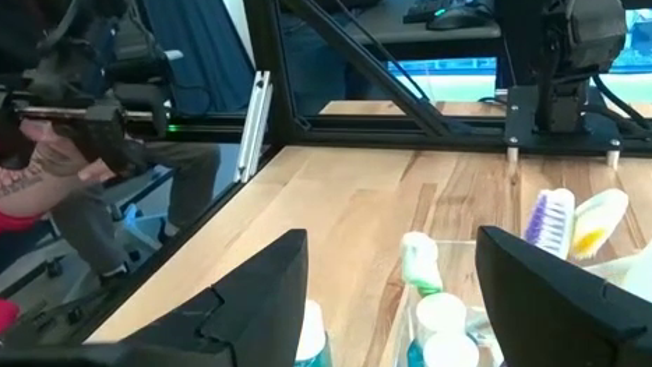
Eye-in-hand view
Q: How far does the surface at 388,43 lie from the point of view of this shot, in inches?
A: Roughly 36.2 inches.
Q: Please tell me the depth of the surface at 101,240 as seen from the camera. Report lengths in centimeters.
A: Roughly 142.4 centimeters.
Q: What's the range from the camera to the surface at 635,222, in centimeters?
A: Roughly 38.3 centimeters.
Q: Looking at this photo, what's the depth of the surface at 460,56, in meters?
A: Roughly 0.883 meters.
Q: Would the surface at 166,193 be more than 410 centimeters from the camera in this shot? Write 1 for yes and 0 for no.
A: 0
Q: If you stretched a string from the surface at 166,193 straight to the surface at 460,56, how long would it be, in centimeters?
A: Roughly 153.2 centimeters.
